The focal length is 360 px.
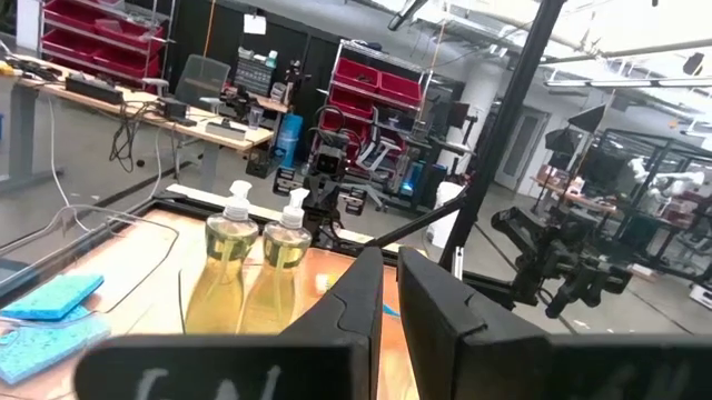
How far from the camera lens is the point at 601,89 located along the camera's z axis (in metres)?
5.23

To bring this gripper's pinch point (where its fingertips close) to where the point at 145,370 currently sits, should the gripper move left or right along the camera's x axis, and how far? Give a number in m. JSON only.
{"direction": "left", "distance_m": 0.031}

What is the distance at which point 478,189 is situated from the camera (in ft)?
2.83

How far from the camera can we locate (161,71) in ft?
13.98

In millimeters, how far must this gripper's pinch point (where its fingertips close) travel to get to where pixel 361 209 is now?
614

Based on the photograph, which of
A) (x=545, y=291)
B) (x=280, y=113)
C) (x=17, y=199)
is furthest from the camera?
(x=280, y=113)

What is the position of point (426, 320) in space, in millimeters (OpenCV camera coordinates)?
(14, 25, 77)

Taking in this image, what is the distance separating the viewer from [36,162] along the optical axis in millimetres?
2502

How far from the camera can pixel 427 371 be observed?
0.254 feet

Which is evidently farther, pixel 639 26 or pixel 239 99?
pixel 639 26

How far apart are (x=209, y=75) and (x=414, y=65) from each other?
2.52 meters

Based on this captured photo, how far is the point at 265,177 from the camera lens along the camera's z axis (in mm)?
2170

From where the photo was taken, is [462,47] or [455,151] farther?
[462,47]

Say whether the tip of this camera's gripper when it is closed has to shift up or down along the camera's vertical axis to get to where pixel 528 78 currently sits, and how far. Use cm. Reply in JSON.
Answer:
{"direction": "up", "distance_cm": 29.6}

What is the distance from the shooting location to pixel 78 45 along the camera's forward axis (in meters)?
4.04

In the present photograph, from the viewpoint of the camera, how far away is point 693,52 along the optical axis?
4.55 meters

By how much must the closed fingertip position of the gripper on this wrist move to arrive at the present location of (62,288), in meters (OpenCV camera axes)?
(-0.421, 0.099, 0.385)

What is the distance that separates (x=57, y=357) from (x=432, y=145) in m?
4.13

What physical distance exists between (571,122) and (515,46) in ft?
4.38

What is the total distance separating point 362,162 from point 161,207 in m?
3.56

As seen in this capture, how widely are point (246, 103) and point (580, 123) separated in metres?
4.53

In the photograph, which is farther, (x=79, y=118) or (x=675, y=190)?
(x=675, y=190)

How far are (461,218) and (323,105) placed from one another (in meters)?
3.88

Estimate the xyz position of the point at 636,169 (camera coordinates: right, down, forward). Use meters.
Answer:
(3.918, -0.484, 5.029)

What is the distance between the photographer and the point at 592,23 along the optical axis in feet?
15.07

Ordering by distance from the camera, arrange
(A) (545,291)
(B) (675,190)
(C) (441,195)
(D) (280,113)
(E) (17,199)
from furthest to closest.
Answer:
(B) (675,190)
(D) (280,113)
(C) (441,195)
(E) (17,199)
(A) (545,291)

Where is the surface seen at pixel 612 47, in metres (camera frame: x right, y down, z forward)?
(3.246, -2.008, 4.566)
